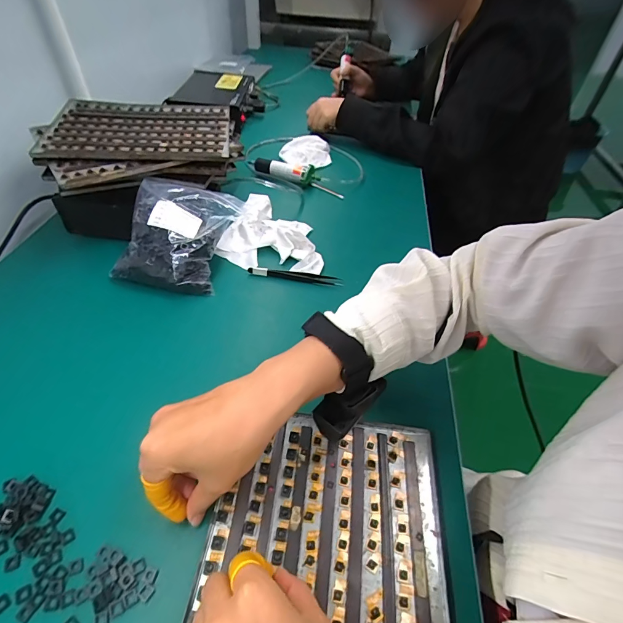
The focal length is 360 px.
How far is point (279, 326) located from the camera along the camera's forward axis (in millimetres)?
433

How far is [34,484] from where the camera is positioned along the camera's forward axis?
0.30 meters

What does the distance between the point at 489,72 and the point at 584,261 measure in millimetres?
621

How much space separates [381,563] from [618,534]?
162mm

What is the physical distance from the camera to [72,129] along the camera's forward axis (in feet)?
1.71

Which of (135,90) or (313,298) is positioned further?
(135,90)

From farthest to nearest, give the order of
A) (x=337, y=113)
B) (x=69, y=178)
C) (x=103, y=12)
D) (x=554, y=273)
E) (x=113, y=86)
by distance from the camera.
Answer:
(x=113, y=86)
(x=103, y=12)
(x=337, y=113)
(x=69, y=178)
(x=554, y=273)

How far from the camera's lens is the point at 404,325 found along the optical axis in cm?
29.0

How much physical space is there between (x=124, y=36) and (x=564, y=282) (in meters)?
1.79

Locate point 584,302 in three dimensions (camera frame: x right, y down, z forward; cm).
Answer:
(17.9, -0.6, 23.7)

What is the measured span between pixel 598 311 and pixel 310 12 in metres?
1.74

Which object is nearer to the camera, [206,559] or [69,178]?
[206,559]

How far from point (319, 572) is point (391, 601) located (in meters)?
0.05

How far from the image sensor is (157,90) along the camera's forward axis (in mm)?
1550

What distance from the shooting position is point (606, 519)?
177 mm

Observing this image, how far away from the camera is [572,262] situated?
24.2 centimetres

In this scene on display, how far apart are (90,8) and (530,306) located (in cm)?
182.3

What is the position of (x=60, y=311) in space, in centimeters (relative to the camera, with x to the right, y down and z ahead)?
(-30.9, 0.0, 44.5)

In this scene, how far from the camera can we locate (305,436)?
339mm

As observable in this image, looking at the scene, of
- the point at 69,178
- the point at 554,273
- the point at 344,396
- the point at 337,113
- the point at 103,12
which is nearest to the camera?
the point at 554,273

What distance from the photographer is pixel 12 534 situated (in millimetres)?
275

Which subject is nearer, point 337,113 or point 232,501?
point 232,501

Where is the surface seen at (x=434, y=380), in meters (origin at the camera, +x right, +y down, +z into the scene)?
(0.128, 0.071, 0.376)
